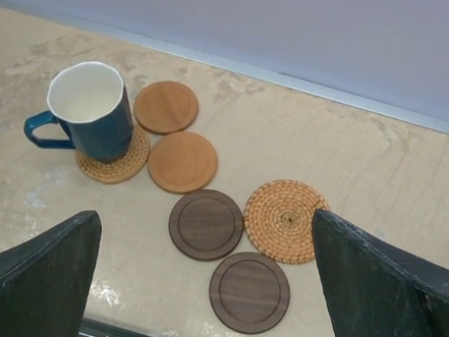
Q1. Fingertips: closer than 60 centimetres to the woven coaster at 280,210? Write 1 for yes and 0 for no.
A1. 1

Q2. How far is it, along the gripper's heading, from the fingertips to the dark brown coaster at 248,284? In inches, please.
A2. 4.3 inches

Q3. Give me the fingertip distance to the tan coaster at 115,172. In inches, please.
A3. 15.2 inches

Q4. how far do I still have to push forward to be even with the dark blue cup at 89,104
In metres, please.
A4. 0.277 metres

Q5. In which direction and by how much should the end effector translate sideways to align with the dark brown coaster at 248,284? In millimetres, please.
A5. 47 millimetres to the right

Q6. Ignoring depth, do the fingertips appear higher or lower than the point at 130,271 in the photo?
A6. higher

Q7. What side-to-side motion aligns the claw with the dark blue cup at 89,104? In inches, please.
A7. 5.5 inches to the left

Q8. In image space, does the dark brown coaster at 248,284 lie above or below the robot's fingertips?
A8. below

